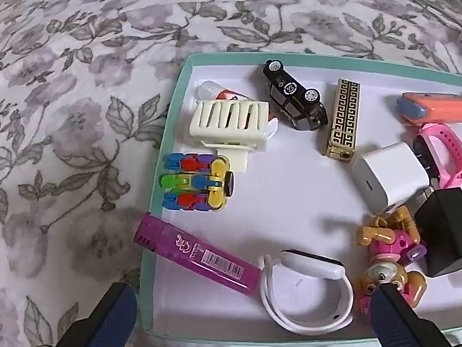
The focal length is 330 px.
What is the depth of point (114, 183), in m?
0.240
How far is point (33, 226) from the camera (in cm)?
22.3
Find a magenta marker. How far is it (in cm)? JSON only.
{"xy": [198, 252], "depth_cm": 18.5}
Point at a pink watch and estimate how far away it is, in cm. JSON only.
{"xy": [445, 151], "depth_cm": 24.9}
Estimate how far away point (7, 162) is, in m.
0.253
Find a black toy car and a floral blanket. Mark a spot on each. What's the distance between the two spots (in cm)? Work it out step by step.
Black toy car: at (297, 94), depth ≈ 23.7 cm
Floral blanket: at (39, 130), depth ≈ 26.9 cm
Difference across the image ≈ 24.5 cm
Depth difference = 26.9 − 23.7 = 3.2 cm
Distance = √(difference across the image² + depth difference²) = √(24.5² + 3.2²) = 24.7 cm
